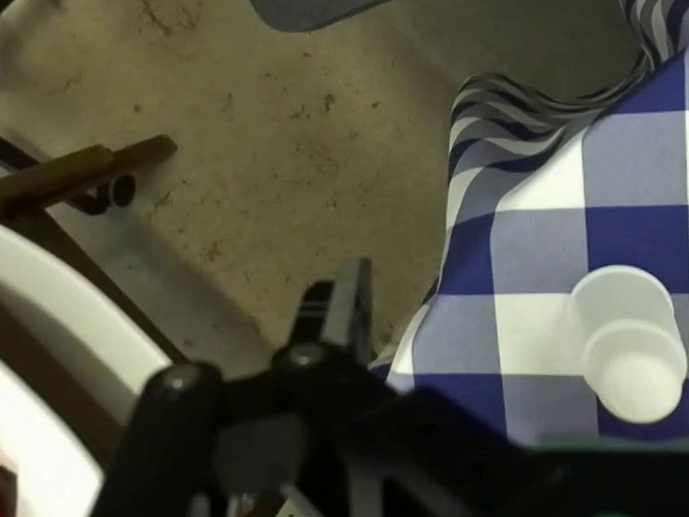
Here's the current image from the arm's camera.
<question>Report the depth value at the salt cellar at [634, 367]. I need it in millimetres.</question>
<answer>257 millimetres</answer>
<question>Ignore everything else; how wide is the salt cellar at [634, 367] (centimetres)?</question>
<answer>4.4 centimetres</answer>
